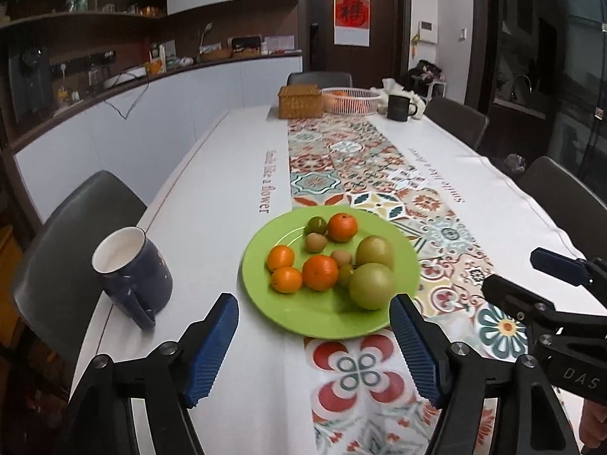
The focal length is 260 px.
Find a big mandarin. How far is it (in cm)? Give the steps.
Location: (320, 270)
Endpoints: (320, 254), (320, 291)
Apparent size = 291 − 254 = 37 px
Real size ≈ 4.0 cm
Depth = focal length × real size / apparent size = 260 × 4.0 / 37 = 28.1 cm
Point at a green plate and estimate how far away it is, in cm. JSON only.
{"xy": [327, 315], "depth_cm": 25.9}
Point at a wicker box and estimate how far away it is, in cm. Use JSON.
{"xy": [299, 101], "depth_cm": 83.0}
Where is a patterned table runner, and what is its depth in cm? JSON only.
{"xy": [374, 425], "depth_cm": 17.6}
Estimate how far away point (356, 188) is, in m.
0.477
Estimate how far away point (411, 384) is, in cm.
20.5
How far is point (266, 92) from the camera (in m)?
1.715
